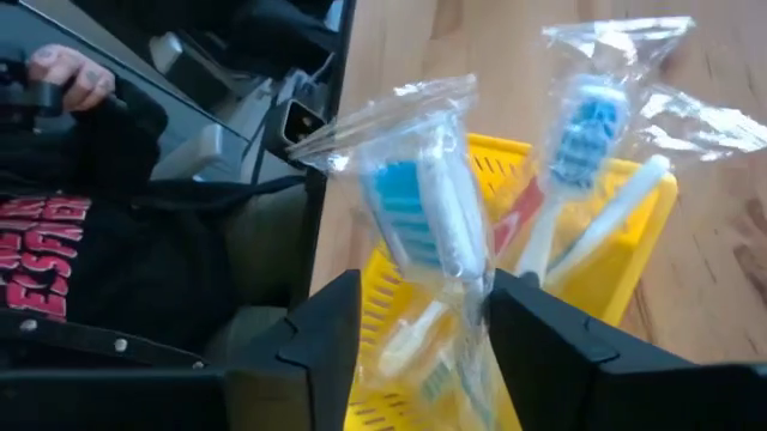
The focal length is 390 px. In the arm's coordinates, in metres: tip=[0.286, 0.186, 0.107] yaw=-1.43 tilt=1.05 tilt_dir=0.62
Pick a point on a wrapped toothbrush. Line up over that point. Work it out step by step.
Wrapped toothbrush: pixel (422, 228)
Spot straight below the gripper: (428, 280)
Offset right in the image ≈ 0.006 m
Offset up in the image ≈ 0.009 m
Image right, in the arm's axes = (cos(yaw), sin(yaw)) = (cos(-1.43), sin(-1.43)) = (0.140, -0.990)
Image up, in the arm's axes = (-sin(yaw), cos(yaw)) = (0.990, 0.140)
Move = offset right × image right + offset up × image up = 0.006 × (0.140, -0.990) + 0.009 × (0.990, 0.140) = (0.010, -0.005) m
Goal = tip + move = (0.286, 0.186) + (0.010, -0.005) = (0.296, 0.181) m
Length of the move = √(0.010² + (-0.005)²) = 0.011 m
Lined up before the move (within 0.02 m)? 0.011 < 0.02, so yes
